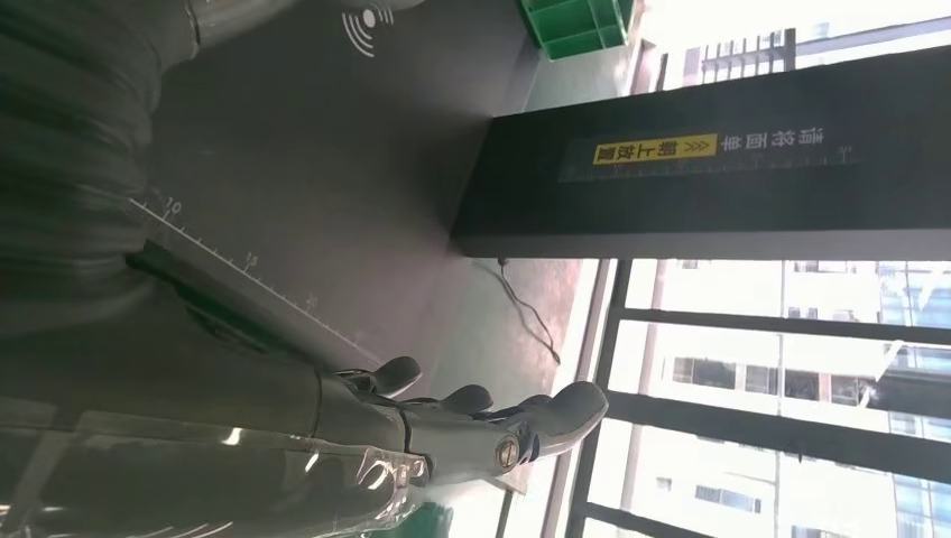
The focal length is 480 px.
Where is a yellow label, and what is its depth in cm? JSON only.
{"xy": [691, 146], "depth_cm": 36.1}
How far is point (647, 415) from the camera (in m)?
2.964
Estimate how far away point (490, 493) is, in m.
0.636
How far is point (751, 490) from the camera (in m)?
2.609
